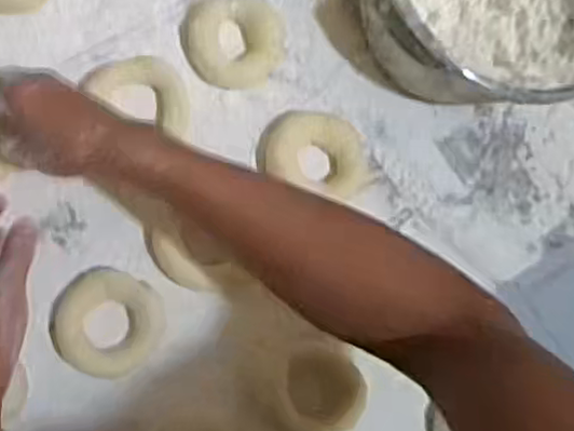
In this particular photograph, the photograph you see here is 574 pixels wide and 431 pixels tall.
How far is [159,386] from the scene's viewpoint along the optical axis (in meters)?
0.528

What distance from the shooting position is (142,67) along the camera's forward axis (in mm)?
551

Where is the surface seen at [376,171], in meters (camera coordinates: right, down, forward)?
(0.062, -0.034, 0.582)

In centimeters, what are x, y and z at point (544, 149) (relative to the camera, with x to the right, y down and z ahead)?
(21.8, -5.9, 71.4)

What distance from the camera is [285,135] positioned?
56.2cm

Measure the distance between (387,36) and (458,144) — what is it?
123 millimetres

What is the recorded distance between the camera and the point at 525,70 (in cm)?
65.9

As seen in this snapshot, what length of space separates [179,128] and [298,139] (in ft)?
0.297

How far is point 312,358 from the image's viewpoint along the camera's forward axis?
0.546 meters

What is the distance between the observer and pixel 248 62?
0.574 metres

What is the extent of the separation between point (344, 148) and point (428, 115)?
15.5 centimetres

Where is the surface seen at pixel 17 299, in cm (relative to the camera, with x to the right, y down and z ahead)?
(-15.3, 4.9, 38.8)

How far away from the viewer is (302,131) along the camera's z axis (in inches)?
22.28

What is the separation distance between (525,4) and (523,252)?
21.4cm

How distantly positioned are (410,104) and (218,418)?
0.335 m

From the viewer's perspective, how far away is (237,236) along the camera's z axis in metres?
0.431

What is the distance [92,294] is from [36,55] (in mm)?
195

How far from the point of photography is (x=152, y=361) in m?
0.528
